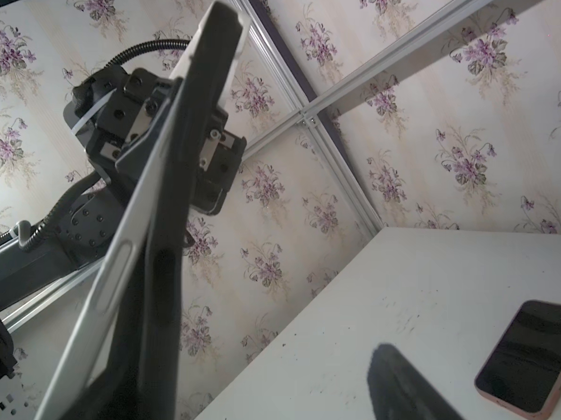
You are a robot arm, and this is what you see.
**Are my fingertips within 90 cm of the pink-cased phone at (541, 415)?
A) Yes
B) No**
A

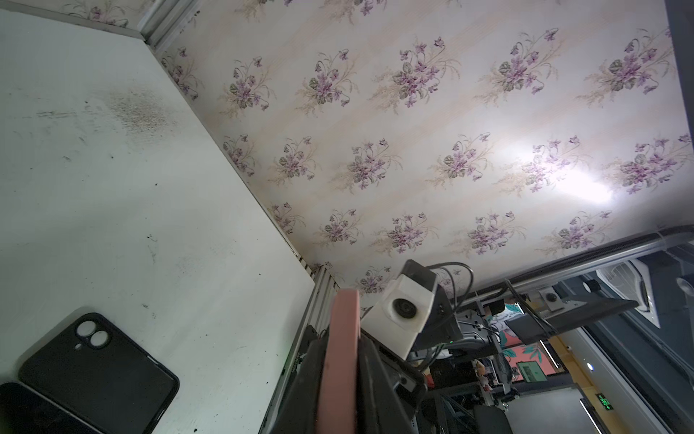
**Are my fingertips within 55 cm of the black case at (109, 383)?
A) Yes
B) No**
A

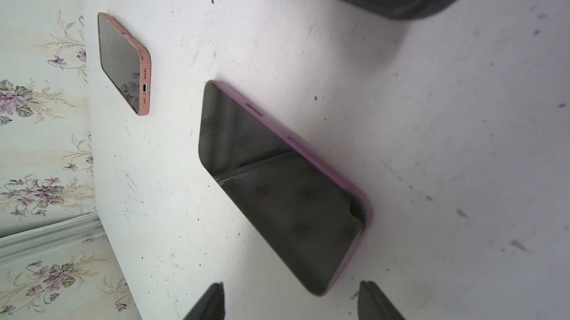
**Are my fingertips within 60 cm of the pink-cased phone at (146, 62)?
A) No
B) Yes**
B

